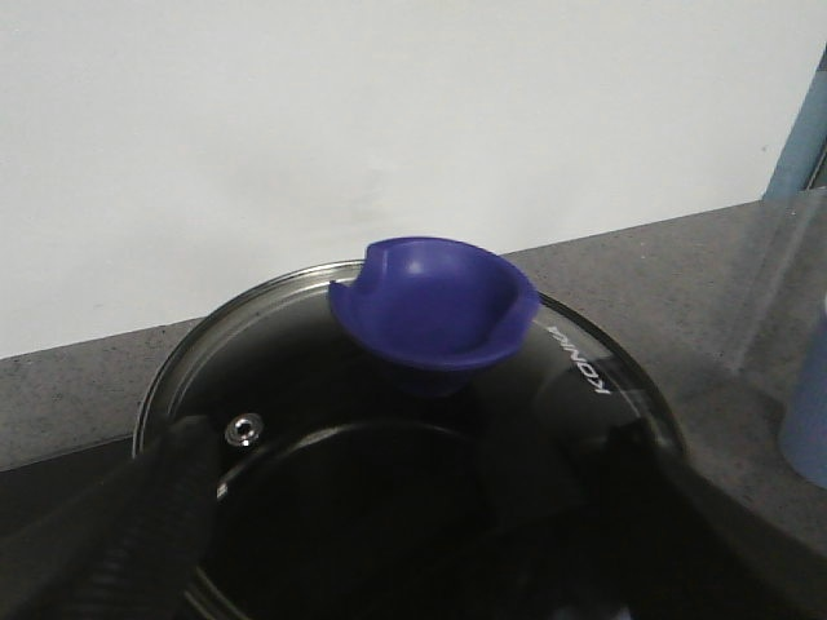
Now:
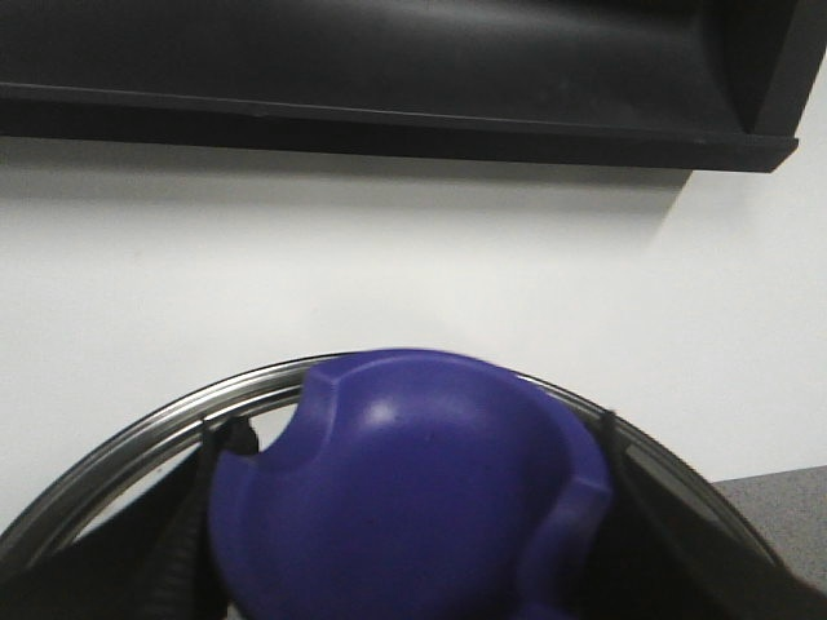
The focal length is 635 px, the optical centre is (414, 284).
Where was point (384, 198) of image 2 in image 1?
out of view
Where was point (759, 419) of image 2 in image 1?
[614, 169]
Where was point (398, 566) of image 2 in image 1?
moved
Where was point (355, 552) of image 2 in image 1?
moved
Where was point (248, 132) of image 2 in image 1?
out of view
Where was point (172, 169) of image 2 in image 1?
out of view
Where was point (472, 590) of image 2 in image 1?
moved
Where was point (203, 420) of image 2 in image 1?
moved
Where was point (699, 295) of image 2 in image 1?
[555, 30]
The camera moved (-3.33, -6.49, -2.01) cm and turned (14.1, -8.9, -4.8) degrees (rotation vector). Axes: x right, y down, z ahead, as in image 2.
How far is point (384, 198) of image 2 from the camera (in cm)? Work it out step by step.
Same point in image 1: out of view, so can't triangulate
Estimated depth ≈ 39.4 cm
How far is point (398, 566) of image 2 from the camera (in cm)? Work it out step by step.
Same point in image 1: it moved, so can't triangulate
Estimated depth ≈ 9.9 cm
